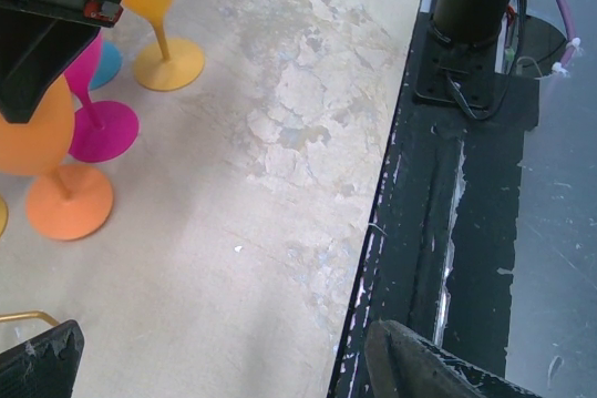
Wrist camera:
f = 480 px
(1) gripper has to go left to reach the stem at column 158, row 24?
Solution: yes
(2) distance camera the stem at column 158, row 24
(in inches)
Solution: The camera depth at the stem at column 158, row 24 is 17.2 inches.
